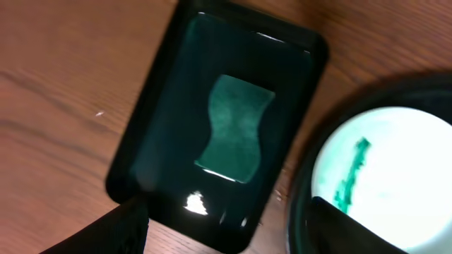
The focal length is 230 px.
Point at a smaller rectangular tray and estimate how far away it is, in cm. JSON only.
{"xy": [162, 112], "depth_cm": 30.7}
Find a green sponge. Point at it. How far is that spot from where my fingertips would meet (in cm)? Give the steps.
Where the fingertips would meet: pixel (225, 208), depth ~ 9.5 cm
Green sponge: pixel (236, 130), depth ~ 27.6 cm
Ahead = object depth - fingertip depth = 27.6 - 9.5 = 18.1 cm
Right of the fingertips ~ 1.2 cm
Down from the fingertips ~ -3.0 cm
Total distance = sqrt(ahead**2 + right**2 + down**2) = sqrt(18.1**2 + 1.2**2 + (-3.0)**2) = 18.4 cm
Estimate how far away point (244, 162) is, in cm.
27.7
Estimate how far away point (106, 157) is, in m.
0.315
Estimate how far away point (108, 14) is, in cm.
32.0
